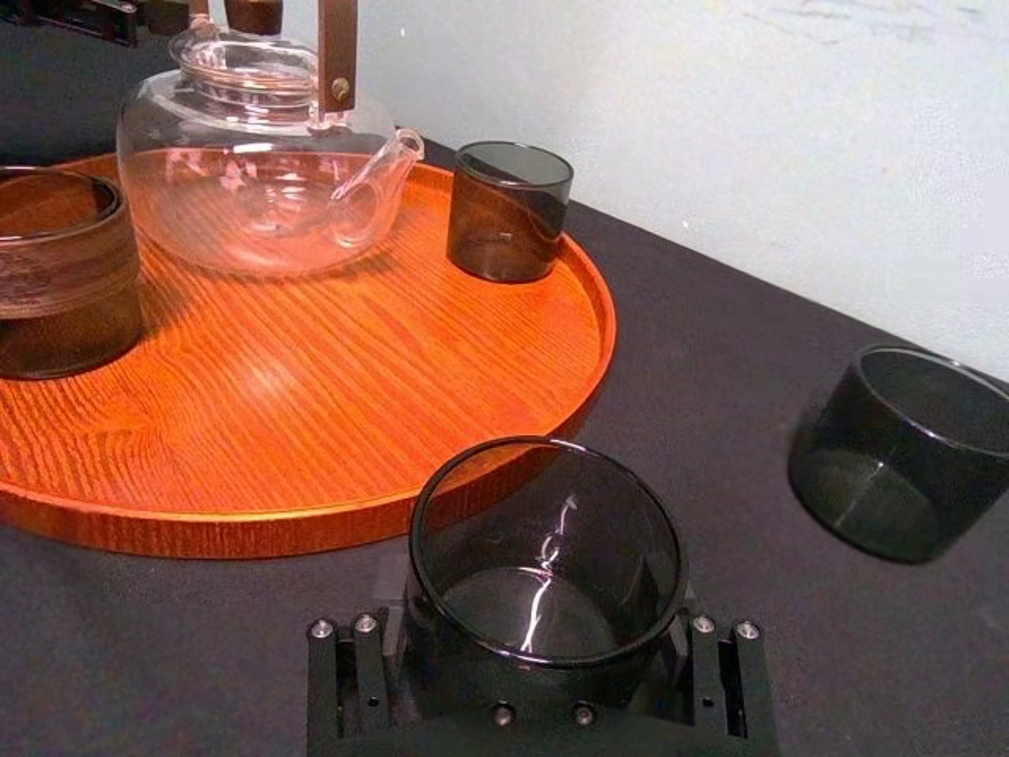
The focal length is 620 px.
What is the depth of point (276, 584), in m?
0.190
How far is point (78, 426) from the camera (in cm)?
22.1
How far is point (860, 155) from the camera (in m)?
0.373
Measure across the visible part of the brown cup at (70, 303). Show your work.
Actual span ≈ 8.4 cm
Endpoints: (70, 172), (70, 374)
Apparent span = 374 - 172 = 202 px
